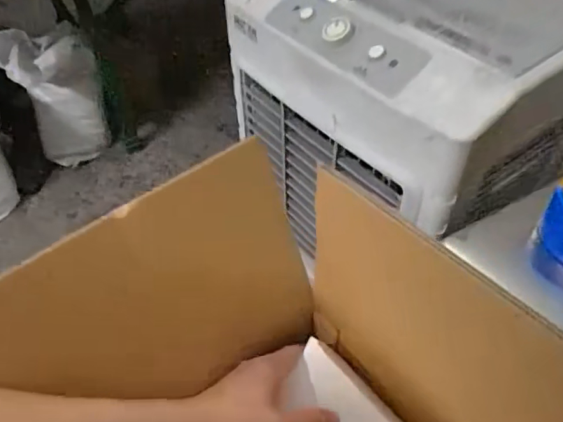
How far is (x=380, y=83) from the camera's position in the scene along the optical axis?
65.3 centimetres

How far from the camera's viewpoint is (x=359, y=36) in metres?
0.681

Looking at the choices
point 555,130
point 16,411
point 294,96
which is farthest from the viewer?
point 294,96

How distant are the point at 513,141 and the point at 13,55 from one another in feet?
4.351

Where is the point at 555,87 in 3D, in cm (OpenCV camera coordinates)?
(31.5, -14.3, 60.6)

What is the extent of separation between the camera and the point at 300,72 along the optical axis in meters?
0.760

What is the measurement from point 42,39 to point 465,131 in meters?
1.477

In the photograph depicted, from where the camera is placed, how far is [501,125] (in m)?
0.599

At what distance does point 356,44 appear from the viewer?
678 mm

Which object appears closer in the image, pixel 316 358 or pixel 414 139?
pixel 316 358

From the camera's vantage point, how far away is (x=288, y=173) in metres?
0.900

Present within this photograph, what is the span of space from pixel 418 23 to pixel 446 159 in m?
0.193

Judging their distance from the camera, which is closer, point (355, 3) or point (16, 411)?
point (16, 411)

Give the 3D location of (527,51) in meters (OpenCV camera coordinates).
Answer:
(0.291, -0.189, 0.620)

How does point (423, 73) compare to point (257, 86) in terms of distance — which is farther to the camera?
point (257, 86)

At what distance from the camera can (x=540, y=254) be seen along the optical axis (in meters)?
0.548

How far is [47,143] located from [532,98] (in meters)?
1.534

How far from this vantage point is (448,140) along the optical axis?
1.933 feet

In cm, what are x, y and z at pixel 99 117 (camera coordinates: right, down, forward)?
(-61.8, -31.7, 164.7)

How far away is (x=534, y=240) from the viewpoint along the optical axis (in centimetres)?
55.9

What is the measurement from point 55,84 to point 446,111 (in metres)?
1.363

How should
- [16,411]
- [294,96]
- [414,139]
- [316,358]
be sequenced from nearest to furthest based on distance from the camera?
[16,411] → [316,358] → [414,139] → [294,96]

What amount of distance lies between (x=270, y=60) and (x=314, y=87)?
0.097m
